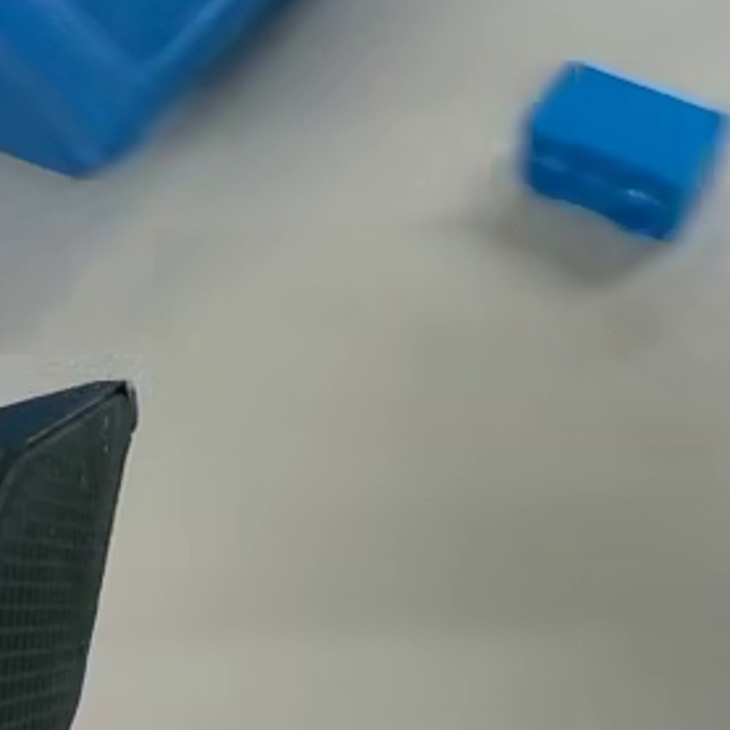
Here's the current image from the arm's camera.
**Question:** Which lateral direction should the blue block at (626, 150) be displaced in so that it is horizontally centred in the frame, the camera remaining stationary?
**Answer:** left

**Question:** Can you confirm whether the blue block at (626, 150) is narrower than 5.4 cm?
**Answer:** yep

